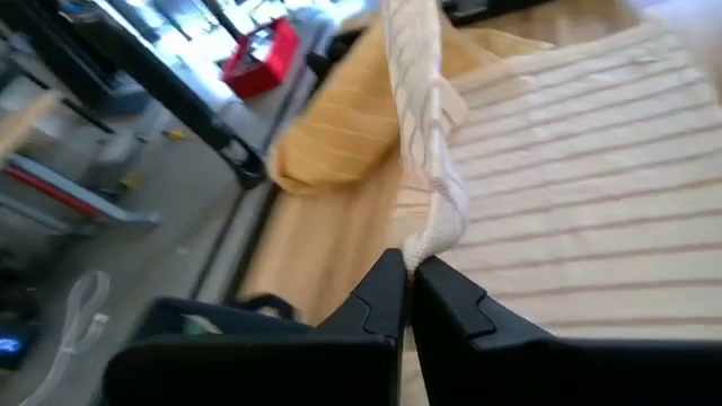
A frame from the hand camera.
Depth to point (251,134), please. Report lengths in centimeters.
246.7
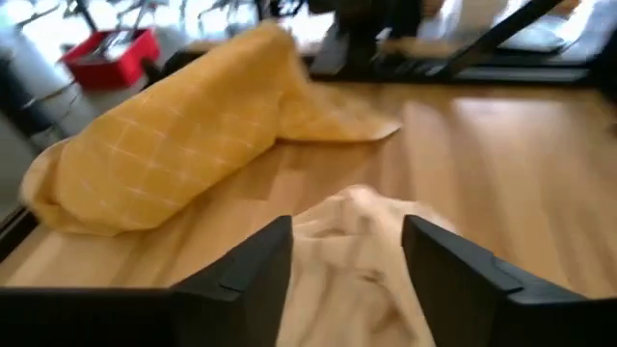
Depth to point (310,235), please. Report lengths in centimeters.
30.6
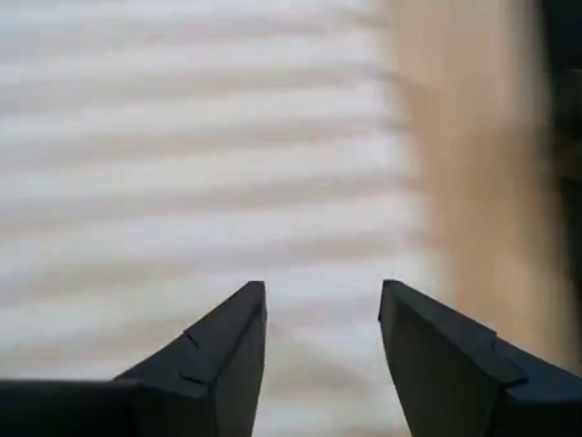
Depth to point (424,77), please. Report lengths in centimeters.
24.7
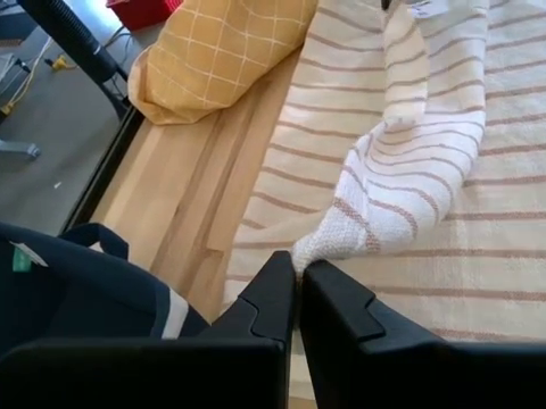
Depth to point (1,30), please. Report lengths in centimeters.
329.7
